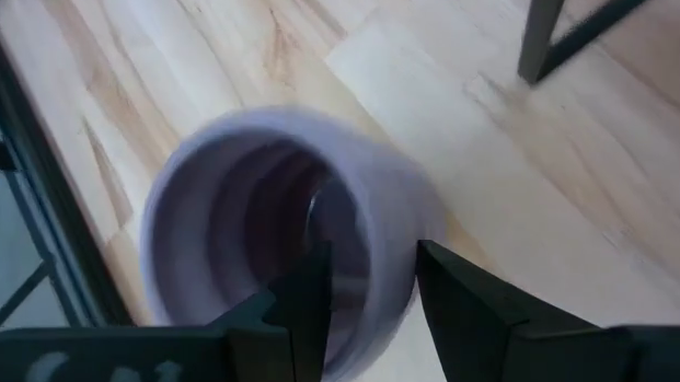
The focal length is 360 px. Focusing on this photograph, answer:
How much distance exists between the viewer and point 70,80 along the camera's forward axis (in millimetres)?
304

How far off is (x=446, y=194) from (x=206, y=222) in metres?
0.12

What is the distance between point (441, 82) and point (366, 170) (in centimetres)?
11.3

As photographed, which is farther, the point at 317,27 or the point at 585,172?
the point at 317,27

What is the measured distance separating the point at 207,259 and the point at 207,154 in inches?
1.61

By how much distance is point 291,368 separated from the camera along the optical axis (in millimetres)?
57

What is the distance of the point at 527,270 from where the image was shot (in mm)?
166

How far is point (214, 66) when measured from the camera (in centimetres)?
24.4

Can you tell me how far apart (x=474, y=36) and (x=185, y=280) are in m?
0.17

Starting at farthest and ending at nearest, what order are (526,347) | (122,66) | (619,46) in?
(122,66)
(619,46)
(526,347)

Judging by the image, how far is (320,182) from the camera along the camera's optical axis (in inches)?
6.95

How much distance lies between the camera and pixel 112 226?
10.87 inches

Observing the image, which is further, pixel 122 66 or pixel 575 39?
pixel 122 66

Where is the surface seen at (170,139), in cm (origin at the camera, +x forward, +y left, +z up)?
(25.6, 12.3, 3.7)

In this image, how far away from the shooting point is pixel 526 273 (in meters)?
0.17

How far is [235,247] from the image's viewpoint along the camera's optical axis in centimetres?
14.1

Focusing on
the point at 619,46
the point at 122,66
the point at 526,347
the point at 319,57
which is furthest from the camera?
the point at 122,66

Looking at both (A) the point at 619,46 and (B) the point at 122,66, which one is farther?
(B) the point at 122,66

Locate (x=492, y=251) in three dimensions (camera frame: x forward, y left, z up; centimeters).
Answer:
(17.2, -7.4, -2.9)

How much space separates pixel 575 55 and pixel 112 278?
1.080 feet

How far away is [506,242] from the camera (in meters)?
0.17

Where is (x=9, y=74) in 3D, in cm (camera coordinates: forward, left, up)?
(33.0, 30.8, 10.8)

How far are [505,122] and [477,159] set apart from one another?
0.02 m
